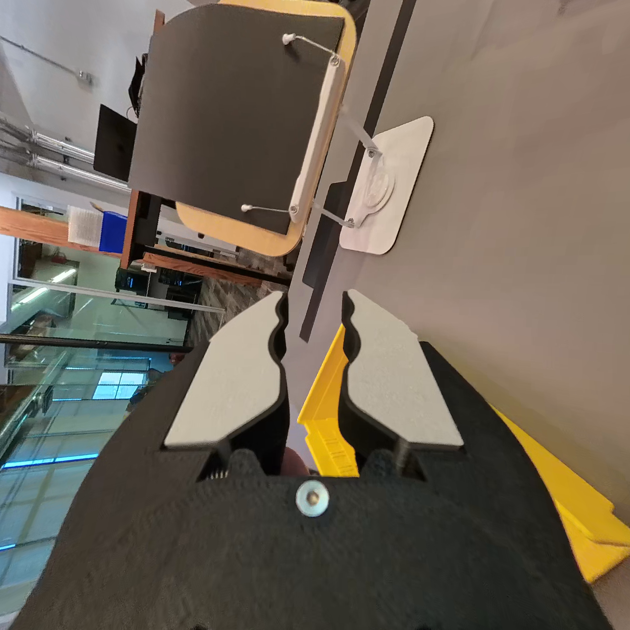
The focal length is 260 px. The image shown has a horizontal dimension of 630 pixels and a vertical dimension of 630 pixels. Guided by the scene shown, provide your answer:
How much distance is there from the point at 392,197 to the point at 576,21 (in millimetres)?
253

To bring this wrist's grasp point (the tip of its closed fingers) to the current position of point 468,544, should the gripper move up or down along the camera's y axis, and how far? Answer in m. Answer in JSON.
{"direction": "down", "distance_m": 0.048}

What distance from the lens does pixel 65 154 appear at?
128.79 inches

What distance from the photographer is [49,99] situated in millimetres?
3109

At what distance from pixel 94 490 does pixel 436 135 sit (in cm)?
52.4

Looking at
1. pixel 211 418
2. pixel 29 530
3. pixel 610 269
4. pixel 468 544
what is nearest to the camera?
pixel 468 544

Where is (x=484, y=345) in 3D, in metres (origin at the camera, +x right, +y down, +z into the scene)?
(0.198, 0.036, 0.308)

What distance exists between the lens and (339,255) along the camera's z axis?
58.4 cm

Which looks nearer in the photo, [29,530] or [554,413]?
[554,413]

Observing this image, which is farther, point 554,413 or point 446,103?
point 446,103

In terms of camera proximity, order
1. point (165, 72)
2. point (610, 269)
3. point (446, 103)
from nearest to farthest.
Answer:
1. point (610, 269)
2. point (446, 103)
3. point (165, 72)

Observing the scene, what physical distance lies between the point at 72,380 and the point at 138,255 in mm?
4862

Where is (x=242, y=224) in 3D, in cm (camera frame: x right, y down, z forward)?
(-11.8, -14.7, 43.0)

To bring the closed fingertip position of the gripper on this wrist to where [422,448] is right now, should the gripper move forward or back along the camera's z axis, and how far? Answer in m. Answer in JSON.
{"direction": "back", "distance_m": 0.082}

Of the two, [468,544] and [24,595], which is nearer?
[468,544]

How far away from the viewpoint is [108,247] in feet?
4.626

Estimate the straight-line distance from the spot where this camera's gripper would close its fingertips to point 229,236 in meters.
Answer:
0.351

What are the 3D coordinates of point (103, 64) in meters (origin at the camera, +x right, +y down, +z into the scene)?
(-2.558, -3.031, 3.202)

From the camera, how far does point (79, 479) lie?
15.062 feet

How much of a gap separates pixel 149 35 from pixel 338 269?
478.8 centimetres

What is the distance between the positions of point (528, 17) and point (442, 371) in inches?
19.42

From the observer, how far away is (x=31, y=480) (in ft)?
14.077

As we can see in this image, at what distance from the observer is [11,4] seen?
9.117 feet

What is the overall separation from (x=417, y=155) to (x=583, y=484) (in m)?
0.453

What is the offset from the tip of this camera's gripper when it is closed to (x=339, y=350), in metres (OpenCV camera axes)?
(0.037, 0.063, 0.250)

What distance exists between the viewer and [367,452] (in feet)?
0.237

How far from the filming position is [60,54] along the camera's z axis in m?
3.038
